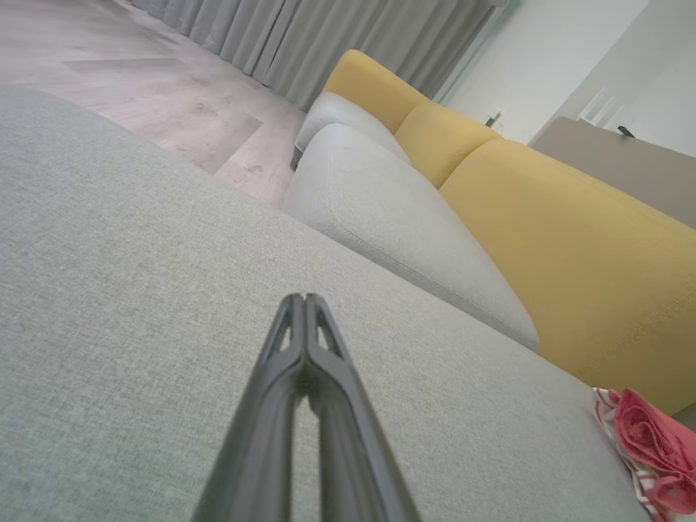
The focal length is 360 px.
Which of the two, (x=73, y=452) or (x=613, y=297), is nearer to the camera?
(x=73, y=452)

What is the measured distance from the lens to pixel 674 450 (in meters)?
0.354

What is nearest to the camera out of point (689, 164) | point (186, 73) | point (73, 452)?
point (73, 452)

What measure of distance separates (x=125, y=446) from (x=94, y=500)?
0.068 feet

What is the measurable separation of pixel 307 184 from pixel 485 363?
0.619 meters

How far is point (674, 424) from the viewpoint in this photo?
0.418 metres

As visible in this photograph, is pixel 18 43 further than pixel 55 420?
Yes

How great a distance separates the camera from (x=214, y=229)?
0.915ft

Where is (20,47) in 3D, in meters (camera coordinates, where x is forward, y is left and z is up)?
(1.110, 1.167, 0.776)

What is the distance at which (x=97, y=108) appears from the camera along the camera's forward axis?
1.106 meters

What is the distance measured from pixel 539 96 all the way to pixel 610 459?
201.0cm

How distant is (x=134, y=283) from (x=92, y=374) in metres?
0.063

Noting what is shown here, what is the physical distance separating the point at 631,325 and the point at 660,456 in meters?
0.426

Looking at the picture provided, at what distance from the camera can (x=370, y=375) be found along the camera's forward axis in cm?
24.8

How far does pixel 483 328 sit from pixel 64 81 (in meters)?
1.497

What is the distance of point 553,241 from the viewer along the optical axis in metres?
0.966

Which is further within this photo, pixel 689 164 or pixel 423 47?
pixel 423 47

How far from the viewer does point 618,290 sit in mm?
760

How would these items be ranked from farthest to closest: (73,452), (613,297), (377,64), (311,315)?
(377,64) → (613,297) → (73,452) → (311,315)

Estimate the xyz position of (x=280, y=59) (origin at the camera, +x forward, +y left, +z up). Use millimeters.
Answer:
(3191, 614, 1824)

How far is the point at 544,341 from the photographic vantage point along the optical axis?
0.823m

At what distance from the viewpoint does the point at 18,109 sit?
0.267m

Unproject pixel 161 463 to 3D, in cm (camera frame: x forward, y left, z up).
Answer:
(13.1, 7.6, -8.3)
